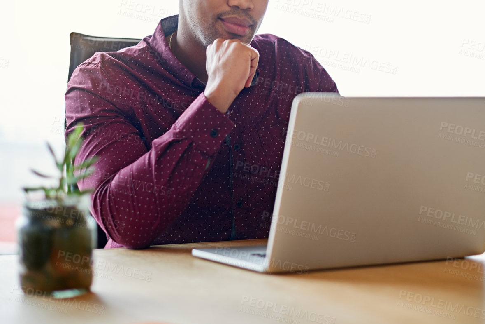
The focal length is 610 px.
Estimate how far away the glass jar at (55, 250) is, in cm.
65.6
